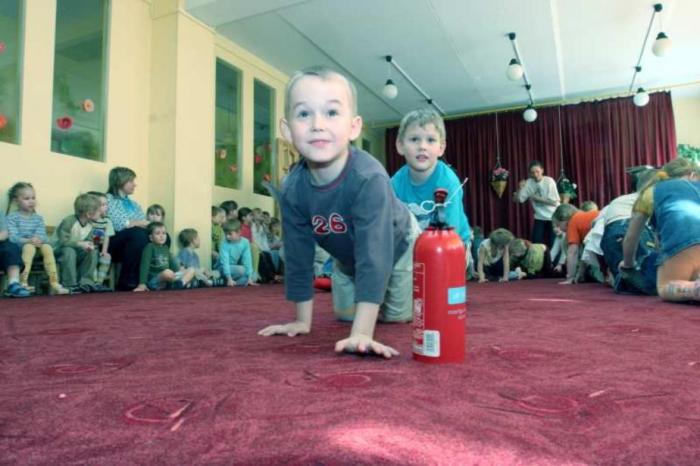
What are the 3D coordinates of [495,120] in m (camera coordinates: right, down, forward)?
(2.53, -1.96, 8.52)

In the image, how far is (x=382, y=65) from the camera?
6.37 m

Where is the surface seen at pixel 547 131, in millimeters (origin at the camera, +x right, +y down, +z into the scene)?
(3314, -1706, 8211)

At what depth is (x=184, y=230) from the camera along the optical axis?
459 centimetres

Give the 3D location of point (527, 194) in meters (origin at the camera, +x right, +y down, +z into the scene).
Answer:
(2.52, -0.55, 6.94)

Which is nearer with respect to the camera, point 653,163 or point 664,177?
point 664,177

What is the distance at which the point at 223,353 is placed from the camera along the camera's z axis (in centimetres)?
109

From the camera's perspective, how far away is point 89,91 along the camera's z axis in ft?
14.1

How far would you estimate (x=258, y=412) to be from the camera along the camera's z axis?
66cm

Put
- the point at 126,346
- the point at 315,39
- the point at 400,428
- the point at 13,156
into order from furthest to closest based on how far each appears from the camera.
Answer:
1. the point at 315,39
2. the point at 13,156
3. the point at 126,346
4. the point at 400,428

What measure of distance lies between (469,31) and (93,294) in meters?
4.57

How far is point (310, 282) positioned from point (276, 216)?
5227 millimetres

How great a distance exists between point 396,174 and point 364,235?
120 cm

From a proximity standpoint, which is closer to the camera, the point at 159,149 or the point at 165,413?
the point at 165,413

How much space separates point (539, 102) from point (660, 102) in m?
1.74

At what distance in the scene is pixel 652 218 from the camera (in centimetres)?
241

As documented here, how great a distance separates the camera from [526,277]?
586 cm

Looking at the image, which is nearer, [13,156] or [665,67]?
[13,156]

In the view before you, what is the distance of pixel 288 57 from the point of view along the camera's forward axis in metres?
6.26

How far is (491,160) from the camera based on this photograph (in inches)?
339

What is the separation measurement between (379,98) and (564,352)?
6.96 meters

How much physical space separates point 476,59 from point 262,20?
2719 millimetres

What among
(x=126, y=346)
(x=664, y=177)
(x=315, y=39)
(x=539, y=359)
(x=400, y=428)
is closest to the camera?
(x=400, y=428)
